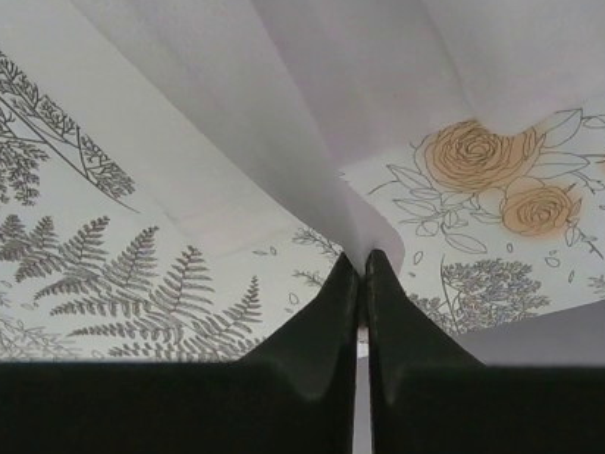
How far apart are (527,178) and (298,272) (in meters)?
0.10

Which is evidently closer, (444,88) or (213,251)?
(444,88)

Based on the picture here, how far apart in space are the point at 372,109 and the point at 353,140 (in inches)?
0.55

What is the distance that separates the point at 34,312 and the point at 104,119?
0.12 m

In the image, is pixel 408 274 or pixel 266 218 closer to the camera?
pixel 266 218

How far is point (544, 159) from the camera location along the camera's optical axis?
19.0 cm

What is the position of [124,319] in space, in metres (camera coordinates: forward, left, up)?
(0.275, 0.080, -0.041)

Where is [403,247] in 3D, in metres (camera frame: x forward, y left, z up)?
(0.226, -0.040, -0.008)

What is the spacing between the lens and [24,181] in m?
0.21

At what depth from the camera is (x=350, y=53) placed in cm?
16.4

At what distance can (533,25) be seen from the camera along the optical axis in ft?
0.50

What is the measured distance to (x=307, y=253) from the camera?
0.23 m

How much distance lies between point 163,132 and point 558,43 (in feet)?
0.41

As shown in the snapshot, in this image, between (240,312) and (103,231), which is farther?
(240,312)

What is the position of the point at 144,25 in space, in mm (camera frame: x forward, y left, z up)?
(139, 37, 48)

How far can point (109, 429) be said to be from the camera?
0.03 metres

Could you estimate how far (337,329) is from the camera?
0.09 m

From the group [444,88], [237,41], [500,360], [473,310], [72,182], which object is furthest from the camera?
[500,360]

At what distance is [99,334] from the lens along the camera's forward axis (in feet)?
0.94

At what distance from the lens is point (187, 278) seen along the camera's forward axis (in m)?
0.25

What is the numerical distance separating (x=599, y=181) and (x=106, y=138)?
0.17 metres

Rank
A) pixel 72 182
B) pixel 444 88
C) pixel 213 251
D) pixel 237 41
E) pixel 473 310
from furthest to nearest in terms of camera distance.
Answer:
1. pixel 473 310
2. pixel 213 251
3. pixel 72 182
4. pixel 444 88
5. pixel 237 41
